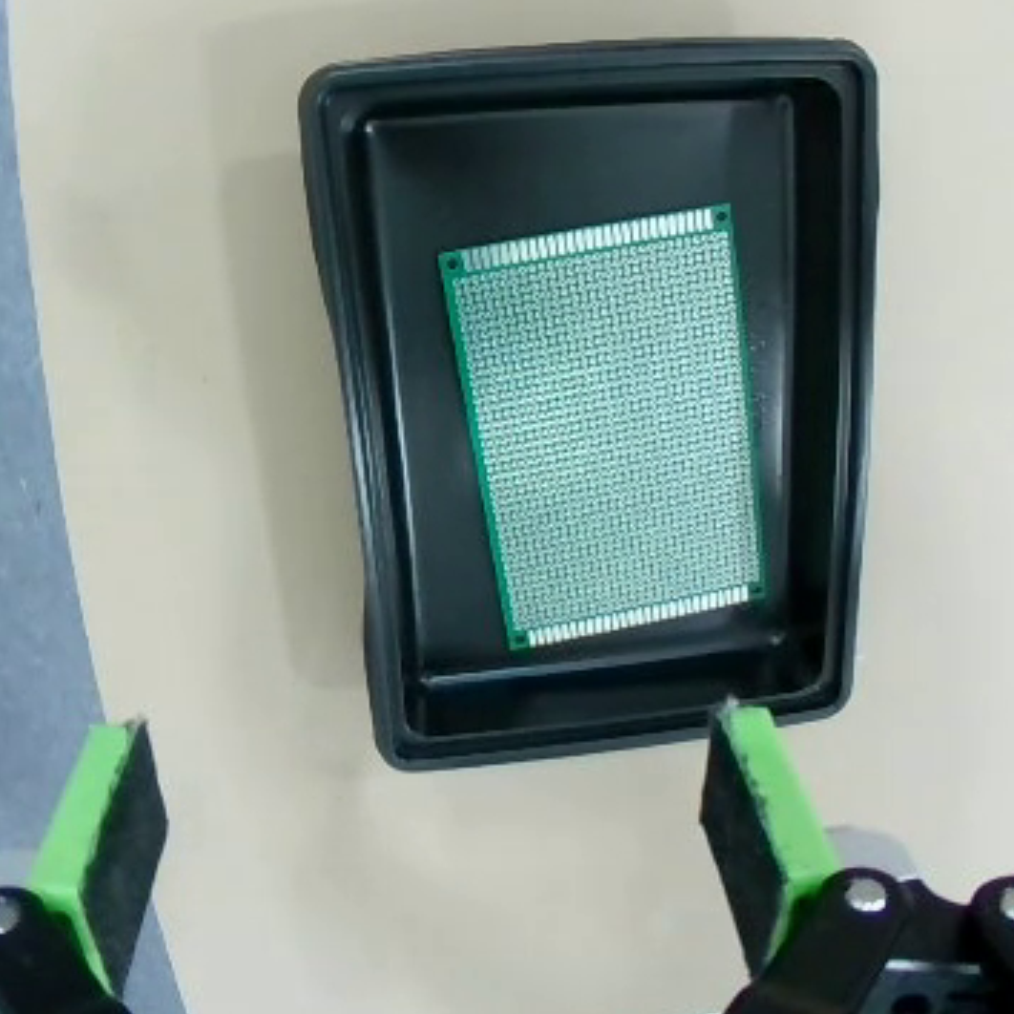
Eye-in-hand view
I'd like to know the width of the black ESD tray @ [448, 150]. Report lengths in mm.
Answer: About 133 millimeters.
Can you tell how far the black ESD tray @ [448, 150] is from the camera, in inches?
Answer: About 10.1 inches.
